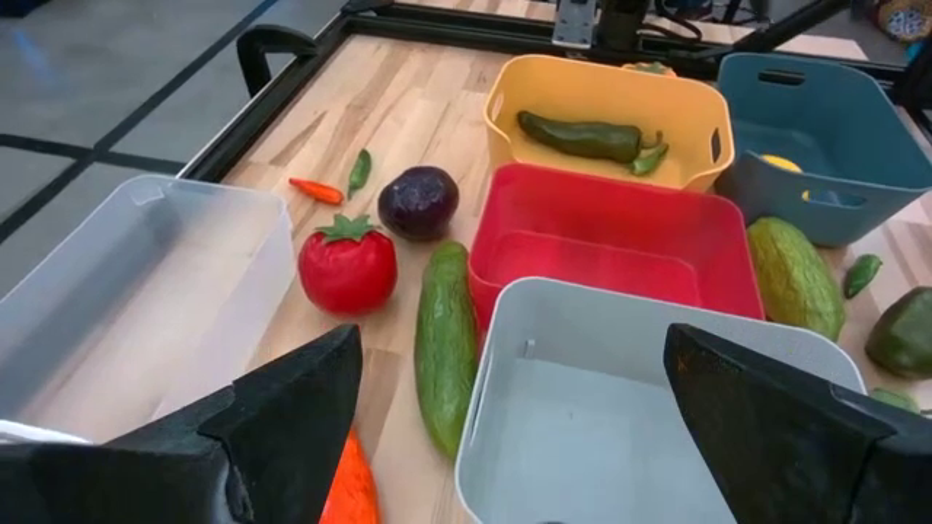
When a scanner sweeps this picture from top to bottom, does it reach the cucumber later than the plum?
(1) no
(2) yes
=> 2
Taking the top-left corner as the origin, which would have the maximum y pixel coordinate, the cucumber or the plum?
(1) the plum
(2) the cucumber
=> 2
